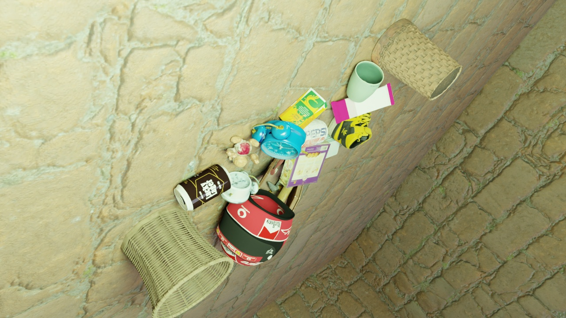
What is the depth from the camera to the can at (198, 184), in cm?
99.0
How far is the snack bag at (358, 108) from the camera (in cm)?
123.5
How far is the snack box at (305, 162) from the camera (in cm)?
126.9
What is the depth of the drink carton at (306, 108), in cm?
106.8
